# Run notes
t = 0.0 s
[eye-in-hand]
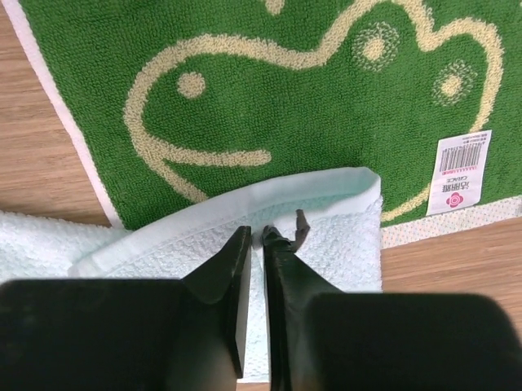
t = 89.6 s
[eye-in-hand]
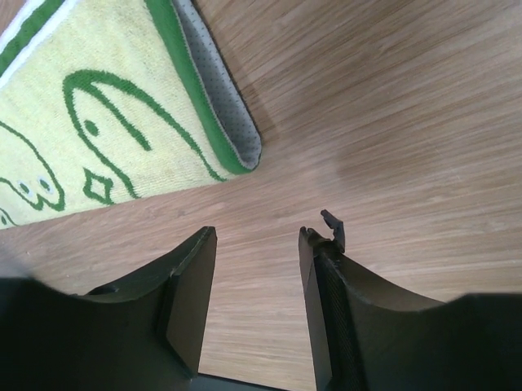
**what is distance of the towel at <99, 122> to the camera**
about 20.7 cm

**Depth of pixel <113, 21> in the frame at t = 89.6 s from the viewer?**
about 15.4 cm

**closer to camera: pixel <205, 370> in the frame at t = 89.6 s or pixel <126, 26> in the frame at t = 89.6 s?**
pixel <126, 26> in the frame at t = 89.6 s

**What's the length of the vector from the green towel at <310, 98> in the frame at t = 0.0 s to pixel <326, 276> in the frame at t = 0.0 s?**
about 9.2 cm

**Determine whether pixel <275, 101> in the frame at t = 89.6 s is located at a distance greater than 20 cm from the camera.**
nope

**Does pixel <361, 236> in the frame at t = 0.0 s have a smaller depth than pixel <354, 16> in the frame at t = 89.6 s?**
nope

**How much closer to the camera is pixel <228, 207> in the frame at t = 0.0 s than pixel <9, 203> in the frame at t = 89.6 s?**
19.8 cm

